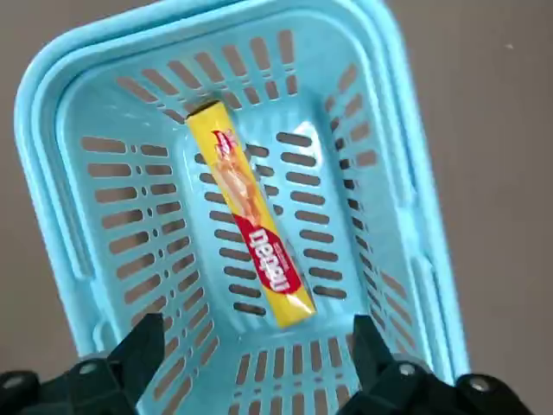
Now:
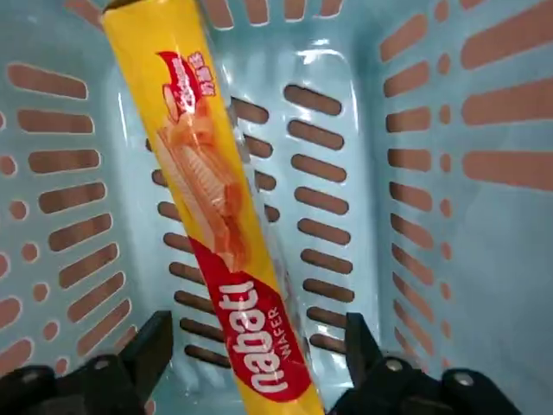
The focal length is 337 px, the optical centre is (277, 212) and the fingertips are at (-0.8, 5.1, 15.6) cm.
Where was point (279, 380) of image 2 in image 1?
[284, 282]
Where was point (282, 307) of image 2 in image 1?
[281, 243]
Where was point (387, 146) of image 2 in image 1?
[337, 159]
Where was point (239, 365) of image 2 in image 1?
[263, 277]
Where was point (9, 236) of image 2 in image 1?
[148, 223]
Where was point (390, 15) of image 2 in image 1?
[324, 87]
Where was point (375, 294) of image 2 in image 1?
[350, 254]
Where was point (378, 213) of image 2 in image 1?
[342, 201]
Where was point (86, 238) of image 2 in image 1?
[175, 230]
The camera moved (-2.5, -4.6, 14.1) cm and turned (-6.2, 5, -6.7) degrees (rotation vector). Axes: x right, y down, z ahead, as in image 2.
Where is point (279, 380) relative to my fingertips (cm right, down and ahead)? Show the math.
Match in image 1: (284, 282)
Lens distortion: small
Without the rotation = (284, 282) rotated by (6.2, -5, 6.7) degrees = (249, 243)
Parallax in y = 243 − 380 = -137 px
Pixels from centre = 243 − 212 = 31 px
Depth = (focal length × move down − pixels from centre × move ahead) ÷ parallax = (337 × (-4.6) − 31 × 14.1) ÷ (-137) = (-1550.2 − 437.1) ÷ (-137) = -1987.3 ÷ (-137) = 14.5 cm
Right of the camera = (x − centre x) × depth ÷ focal length = (279 − 277) × 14.5 ÷ 337 = 0.1 cm
Down from the camera = (y − centre y) × depth ÷ focal length = (380 − 212) × 14.5 ÷ 337 = 7.2 cm
From the fingertips = (right, down, depth) − fingertips = (0.1, 7.2, 14.5) − (-0.8, 5.1, 15.6) = (0.9, 2.1, -1.1) cm
Between the fingers? no
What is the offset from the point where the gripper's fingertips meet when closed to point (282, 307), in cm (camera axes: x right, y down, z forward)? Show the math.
Match in image 1: (281, 243)
Lens distortion: small
Without the rotation = (281, 243) rotated by (6.2, -5, 6.7) degrees = (250, 205)
Parallax in y = 205 − 307 = -102 px
Pixels from centre = 205 − 212 = -7 px
Depth = (focal length × move down − pixels from centre × move ahead) ÷ parallax = (337 × (-4.6) − (-7) × 14.1) ÷ (-102) = (-1550.2 − (-98.7)) ÷ (-102) = -1451.5 ÷ (-102) = 14.2 cm
Right of the camera = (x − centre x) × depth ÷ focal length = (282 − 277) × 14.2 ÷ 337 = 0.2 cm
Down from the camera = (y − centre y) × depth ÷ focal length = (307 − 212) × 14.2 ÷ 337 = 4.0 cm
From the fingertips = (right, down, depth) − fingertips = (0.2, 4.0, 14.2) − (-0.8, 5.1, 15.6) = (1.0, -1.1, -1.4) cm
Between the fingers? maybe
